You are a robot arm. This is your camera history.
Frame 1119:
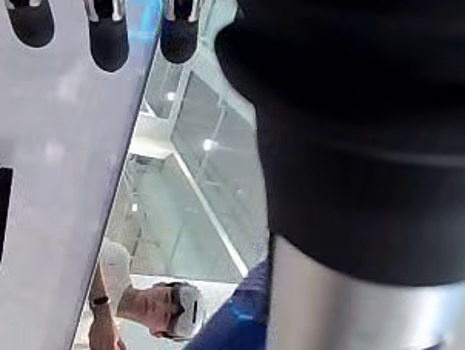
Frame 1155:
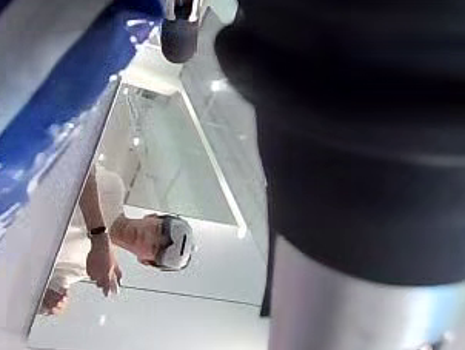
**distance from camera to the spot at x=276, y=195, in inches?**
Looks like 2.8 in.

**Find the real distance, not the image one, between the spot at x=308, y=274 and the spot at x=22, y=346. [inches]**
It comes to 33.7 in.

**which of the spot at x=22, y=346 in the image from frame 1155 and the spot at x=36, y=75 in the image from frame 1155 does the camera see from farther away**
The spot at x=22, y=346 in the image from frame 1155 is further.

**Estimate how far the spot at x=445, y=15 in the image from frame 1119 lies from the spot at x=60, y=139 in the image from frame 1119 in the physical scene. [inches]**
21.0 in

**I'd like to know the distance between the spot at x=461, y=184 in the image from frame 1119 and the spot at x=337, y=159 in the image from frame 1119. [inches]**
About 0.6 in.

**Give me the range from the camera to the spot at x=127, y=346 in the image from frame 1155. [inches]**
I'd estimate 34.5 in.

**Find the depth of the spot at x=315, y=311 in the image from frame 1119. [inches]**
Approximately 3.7 in.

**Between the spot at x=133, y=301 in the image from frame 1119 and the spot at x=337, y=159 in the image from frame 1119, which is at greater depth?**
The spot at x=133, y=301 in the image from frame 1119 lies farther out.

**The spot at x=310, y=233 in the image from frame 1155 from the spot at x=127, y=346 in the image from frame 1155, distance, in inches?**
About 35.0 in.

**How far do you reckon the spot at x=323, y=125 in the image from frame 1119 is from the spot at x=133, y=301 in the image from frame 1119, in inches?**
Somewhere around 27.0 in.

